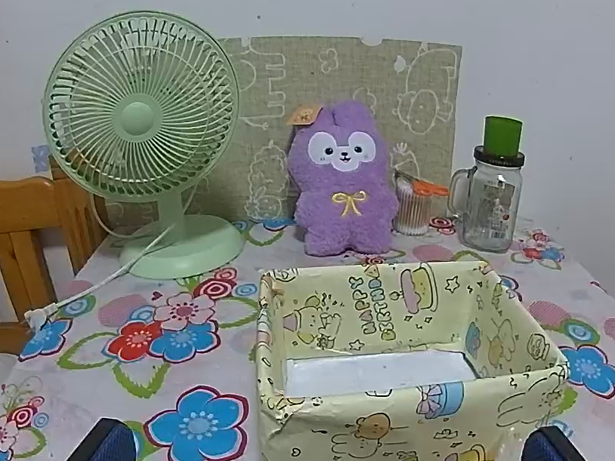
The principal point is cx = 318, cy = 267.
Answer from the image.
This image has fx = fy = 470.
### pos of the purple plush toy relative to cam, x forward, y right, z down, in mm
(591, 17, -132)

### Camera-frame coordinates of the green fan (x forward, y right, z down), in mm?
(433, -188, -155)

